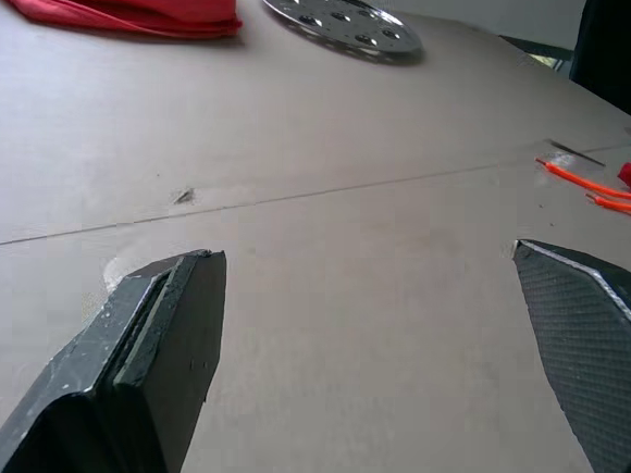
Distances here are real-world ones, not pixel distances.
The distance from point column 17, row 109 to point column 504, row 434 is 29.5cm.
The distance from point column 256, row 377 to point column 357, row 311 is 5.8cm.
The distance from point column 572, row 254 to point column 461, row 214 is 20.7cm.
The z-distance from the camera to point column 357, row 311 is 19.6cm.
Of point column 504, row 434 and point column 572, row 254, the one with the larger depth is point column 504, row 434.
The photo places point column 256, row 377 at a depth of 16.0cm.
